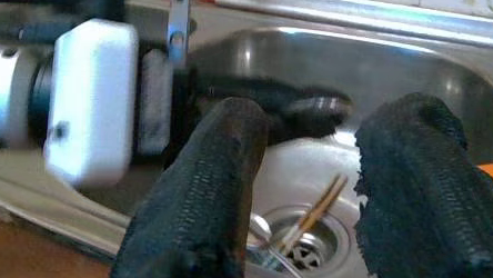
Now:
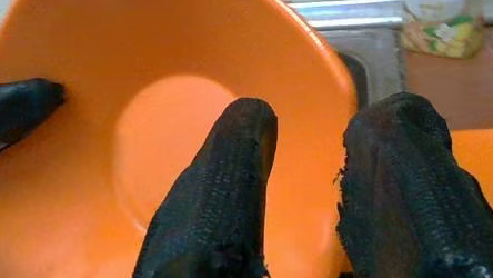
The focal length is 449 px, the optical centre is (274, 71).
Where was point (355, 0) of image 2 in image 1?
[487, 18]
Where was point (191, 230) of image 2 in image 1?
on the gripper
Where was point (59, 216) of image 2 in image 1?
hidden
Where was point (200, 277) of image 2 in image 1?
on the gripper
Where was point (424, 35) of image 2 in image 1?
out of view
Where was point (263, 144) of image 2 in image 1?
on the gripper
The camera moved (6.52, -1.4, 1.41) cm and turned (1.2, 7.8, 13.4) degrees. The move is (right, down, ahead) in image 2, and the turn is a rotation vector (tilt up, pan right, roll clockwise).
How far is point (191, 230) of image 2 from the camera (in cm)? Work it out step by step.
Same point in image 1: it moves with the camera, so can't triangulate
Estimated depth: about 6.1 cm
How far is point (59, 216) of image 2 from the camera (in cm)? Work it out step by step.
Same point in image 1: hidden, so can't triangulate
Estimated depth: about 24.9 cm
